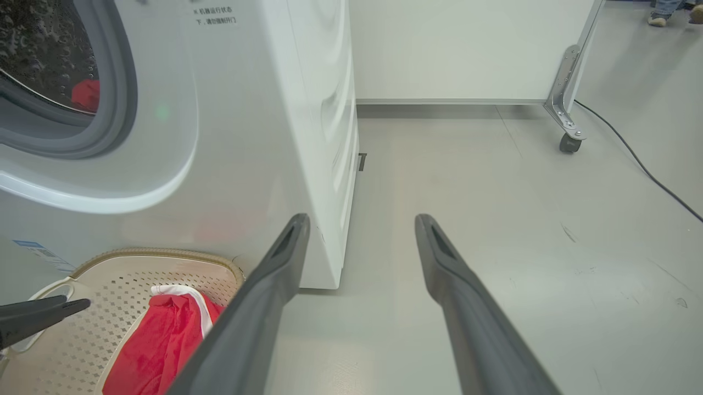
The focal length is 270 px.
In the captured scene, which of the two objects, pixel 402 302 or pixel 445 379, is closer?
pixel 445 379

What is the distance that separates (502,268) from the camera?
1.652 feet

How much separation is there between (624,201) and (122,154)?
0.93 meters

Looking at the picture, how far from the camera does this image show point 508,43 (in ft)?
2.29

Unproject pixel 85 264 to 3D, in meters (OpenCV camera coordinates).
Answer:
(-0.404, 0.069, 0.396)

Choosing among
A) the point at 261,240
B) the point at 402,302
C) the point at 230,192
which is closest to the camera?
the point at 230,192

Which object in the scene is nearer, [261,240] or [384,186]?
[261,240]

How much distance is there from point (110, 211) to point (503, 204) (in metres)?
0.73

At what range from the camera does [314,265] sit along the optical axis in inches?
16.64

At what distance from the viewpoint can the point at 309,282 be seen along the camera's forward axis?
1.520 ft

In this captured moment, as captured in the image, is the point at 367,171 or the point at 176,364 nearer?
the point at 176,364

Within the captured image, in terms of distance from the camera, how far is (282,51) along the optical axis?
0.703 feet

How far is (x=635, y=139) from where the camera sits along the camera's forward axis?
744mm

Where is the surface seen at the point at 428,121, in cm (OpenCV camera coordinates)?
(26.7, -33.3, 91.3)

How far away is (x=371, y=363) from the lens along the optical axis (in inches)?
16.21

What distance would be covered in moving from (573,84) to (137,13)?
1005 mm

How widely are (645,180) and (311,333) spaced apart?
2.829 feet

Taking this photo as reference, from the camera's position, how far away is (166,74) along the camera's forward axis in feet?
0.77

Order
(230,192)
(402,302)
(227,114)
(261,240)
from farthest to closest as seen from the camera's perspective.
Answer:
(402,302)
(261,240)
(230,192)
(227,114)

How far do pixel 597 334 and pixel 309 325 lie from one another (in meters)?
0.46

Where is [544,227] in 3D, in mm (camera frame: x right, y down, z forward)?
(410, 19, 558)

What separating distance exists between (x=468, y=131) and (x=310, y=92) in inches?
27.62

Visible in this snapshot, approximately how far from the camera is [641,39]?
4.500 ft
